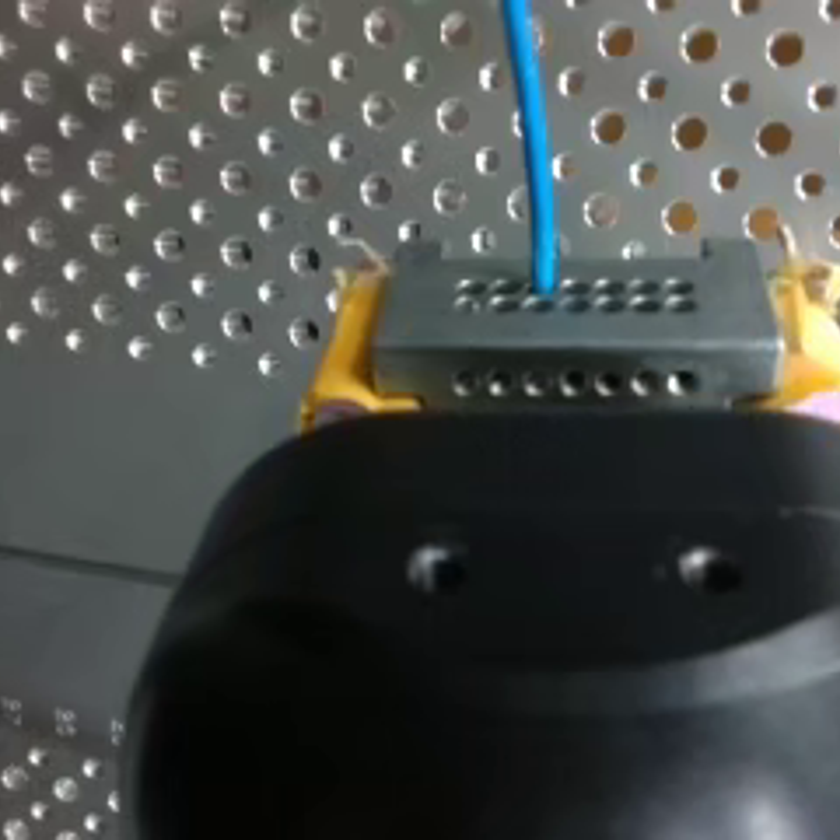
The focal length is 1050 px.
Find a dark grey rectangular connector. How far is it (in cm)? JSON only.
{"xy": [656, 330], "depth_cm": 12.2}
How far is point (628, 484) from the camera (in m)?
0.085
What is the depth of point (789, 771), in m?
0.068
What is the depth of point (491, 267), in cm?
13.4
